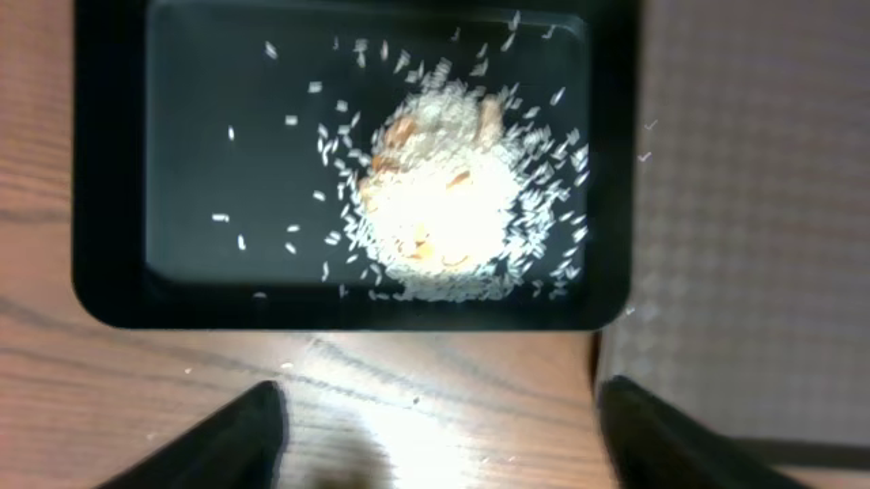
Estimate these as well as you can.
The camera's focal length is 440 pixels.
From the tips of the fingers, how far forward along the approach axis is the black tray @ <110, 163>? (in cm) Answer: 14.1 centimetres
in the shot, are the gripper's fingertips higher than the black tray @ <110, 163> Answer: no
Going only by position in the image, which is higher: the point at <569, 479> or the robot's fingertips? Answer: the robot's fingertips
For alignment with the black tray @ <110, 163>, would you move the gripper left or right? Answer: left
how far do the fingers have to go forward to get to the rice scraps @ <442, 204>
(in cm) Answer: 15.4 centimetres
